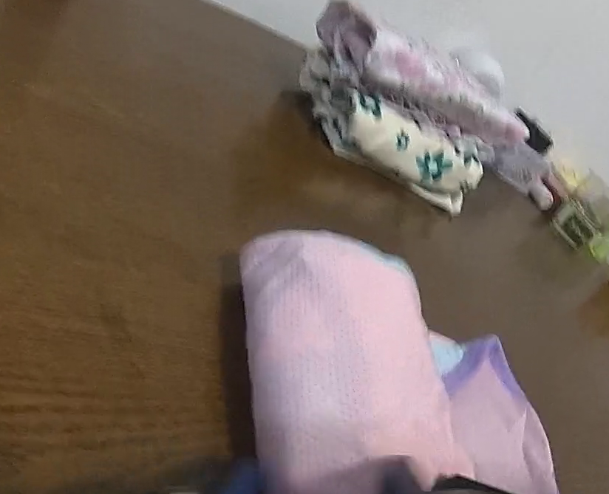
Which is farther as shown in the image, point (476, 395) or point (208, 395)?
point (476, 395)

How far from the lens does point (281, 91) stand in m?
0.470

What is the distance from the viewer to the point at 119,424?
155 millimetres

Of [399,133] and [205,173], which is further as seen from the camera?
[399,133]

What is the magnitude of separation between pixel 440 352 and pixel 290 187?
0.445 feet

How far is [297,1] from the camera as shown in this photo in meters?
0.627

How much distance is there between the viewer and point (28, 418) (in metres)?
0.139

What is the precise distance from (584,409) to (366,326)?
0.279 m

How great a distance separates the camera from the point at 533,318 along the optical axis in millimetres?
436

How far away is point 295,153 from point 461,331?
0.167 metres

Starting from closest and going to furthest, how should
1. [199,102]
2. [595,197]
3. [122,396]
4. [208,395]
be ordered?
[122,396], [208,395], [199,102], [595,197]

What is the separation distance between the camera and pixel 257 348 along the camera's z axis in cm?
18.9

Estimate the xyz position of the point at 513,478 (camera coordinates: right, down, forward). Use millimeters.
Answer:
(109, 117, 252)

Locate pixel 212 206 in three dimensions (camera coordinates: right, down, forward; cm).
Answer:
(-4.6, -2.1, 27.4)

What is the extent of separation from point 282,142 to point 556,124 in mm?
635

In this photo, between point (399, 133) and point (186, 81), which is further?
point (399, 133)

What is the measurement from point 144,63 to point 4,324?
25.8 centimetres

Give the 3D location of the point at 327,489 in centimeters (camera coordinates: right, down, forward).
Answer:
(0.6, 6.7, 14.3)

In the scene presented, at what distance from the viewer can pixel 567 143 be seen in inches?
33.98

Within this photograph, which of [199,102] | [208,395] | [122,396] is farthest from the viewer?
[199,102]

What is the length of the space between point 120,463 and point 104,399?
0.022 meters

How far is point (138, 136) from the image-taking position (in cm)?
28.4

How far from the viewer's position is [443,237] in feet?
1.437
